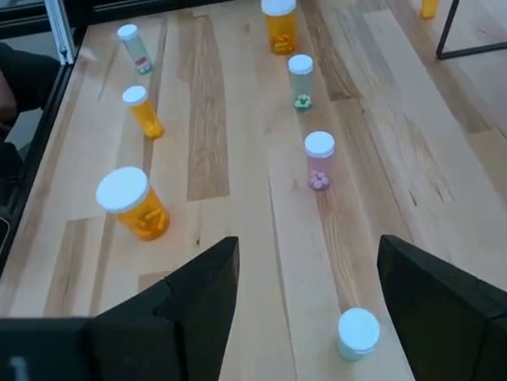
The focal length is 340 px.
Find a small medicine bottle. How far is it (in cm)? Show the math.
Position in the image: (127, 197)
Opposite edges: (107, 174), (164, 231)
Span in pixels = √((164 - 107)² + (231 - 174)²) = 81 px
Physical span ≈ 7.5 cm
Depth = focal length × physical span / span in pixels = 340 × 7.5 / 81 = 31.5 cm
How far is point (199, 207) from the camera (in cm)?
35.8
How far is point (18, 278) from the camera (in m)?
0.33
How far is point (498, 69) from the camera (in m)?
0.43
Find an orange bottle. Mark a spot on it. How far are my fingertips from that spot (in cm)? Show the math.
Where the fingertips would meet: at (312, 251), depth ≈ 10.9 cm
Orange bottle: at (284, 31), depth ≈ 45.9 cm
Forward = object depth - fingertip depth = 45.9 - 10.9 = 35.0 cm
Right of the fingertips ≈ -0.3 cm
Down from the fingertips ≈ -23.4 cm
Distance = √(forward² + right² + down²) = √(35.0² + (-0.3)² + (-23.4)²) = 42.1 cm
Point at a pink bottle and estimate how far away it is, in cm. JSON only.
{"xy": [319, 142], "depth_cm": 30.9}
